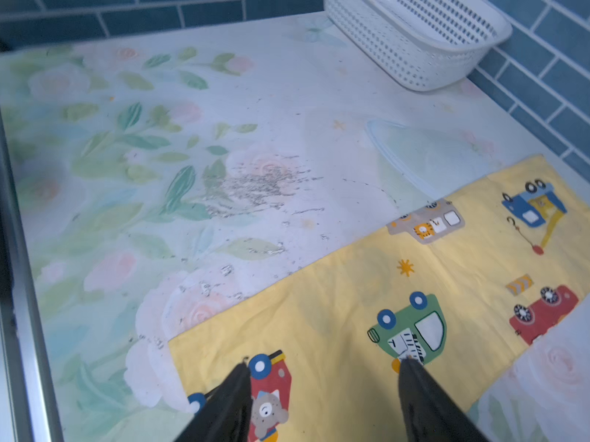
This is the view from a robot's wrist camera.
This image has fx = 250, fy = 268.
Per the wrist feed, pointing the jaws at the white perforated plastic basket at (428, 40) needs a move up.
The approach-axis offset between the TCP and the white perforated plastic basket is 38.5 cm.
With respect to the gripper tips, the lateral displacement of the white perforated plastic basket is 15.8 cm right.
